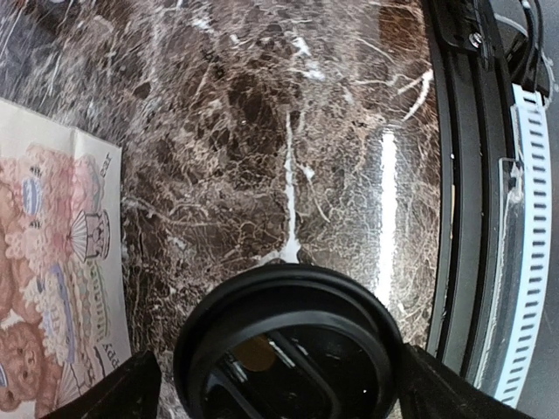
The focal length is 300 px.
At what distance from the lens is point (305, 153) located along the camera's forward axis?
0.21 metres

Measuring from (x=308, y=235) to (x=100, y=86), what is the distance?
0.22 metres

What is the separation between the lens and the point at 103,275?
19.5cm

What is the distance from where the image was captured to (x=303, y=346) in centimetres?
9.1

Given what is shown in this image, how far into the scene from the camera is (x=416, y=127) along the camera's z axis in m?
0.20

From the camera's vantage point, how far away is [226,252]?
0.21 meters

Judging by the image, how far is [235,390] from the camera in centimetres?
9.0

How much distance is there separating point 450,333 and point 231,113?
9.57 inches

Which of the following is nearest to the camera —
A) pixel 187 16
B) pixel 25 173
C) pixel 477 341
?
pixel 25 173

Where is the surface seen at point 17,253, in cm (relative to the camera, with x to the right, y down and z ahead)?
(-12.7, 2.1, 11.0)

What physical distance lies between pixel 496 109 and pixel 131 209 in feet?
1.04

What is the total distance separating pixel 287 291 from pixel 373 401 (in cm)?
5.3

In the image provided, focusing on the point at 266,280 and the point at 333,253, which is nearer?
the point at 266,280

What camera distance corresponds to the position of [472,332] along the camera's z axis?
0.19 meters

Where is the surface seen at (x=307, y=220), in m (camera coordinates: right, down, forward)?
(0.025, 0.007, 0.209)

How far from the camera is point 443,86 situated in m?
0.20

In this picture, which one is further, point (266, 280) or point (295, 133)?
point (295, 133)
